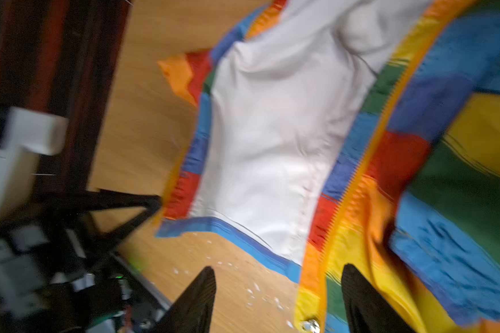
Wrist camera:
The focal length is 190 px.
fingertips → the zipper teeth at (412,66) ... 8.6 inches
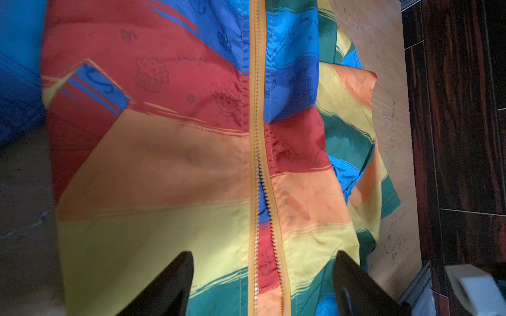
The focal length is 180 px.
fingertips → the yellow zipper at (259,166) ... 3.4 inches
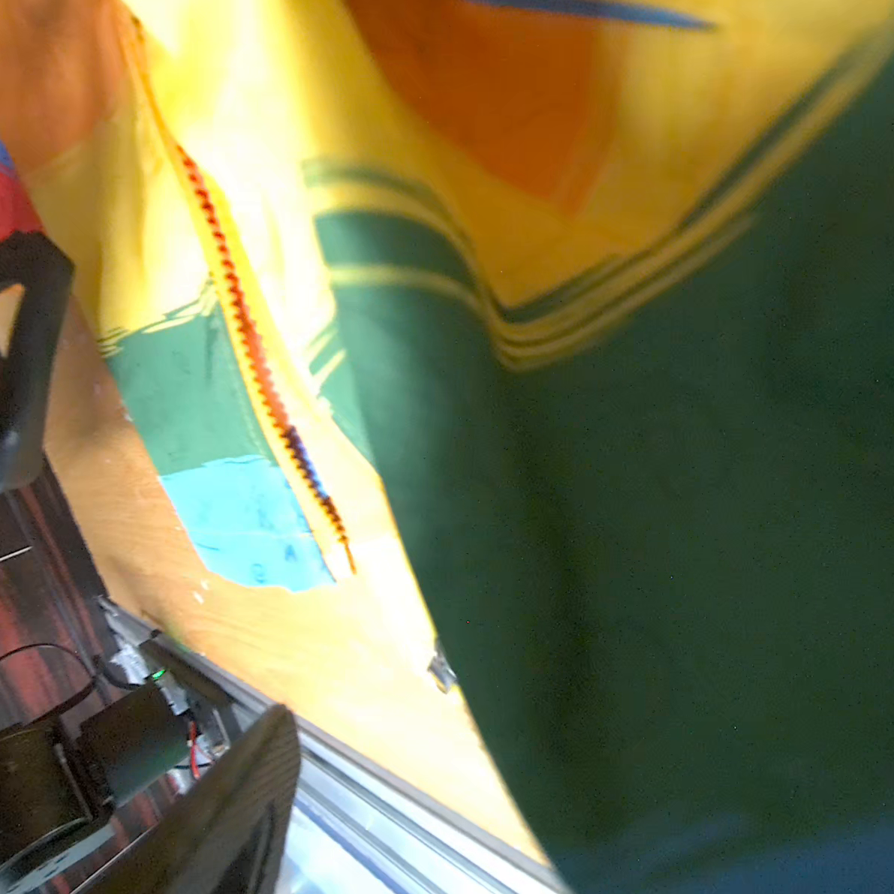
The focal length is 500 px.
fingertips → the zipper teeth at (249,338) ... 4.5 inches
